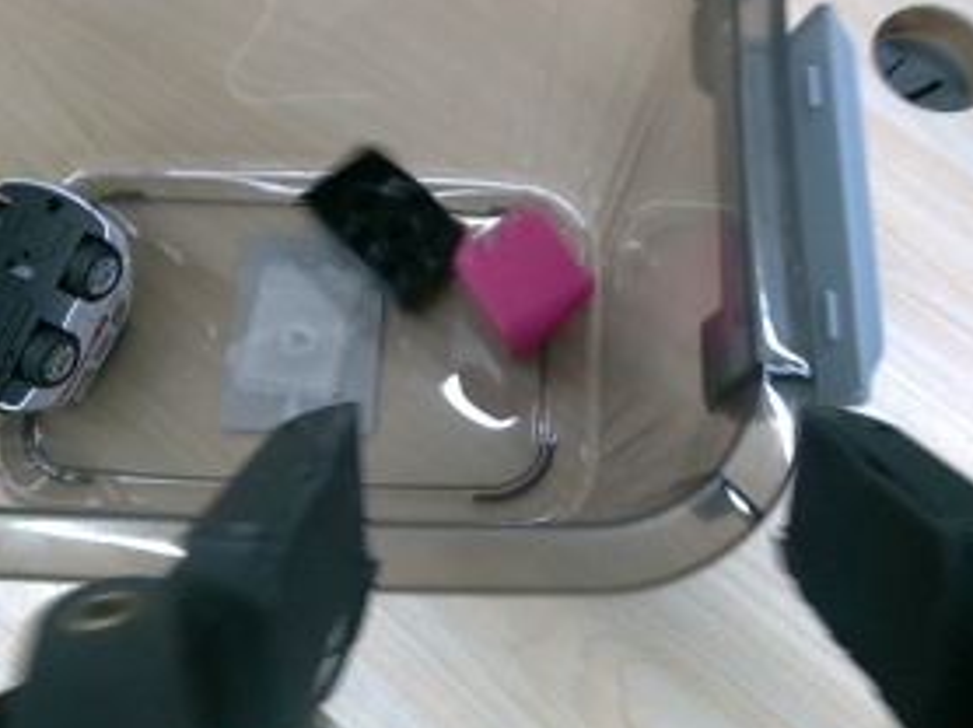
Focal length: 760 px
Q1. To stack the toy car on top of the black block at (386, 225), which way across the picture must the toy car be moved, left or right?
A1. right

Q2. Suppose the black block at (386, 225) and the toy car switched positions. On which side of the toy car would the black block at (386, 225) then be, right or left?
A2. left

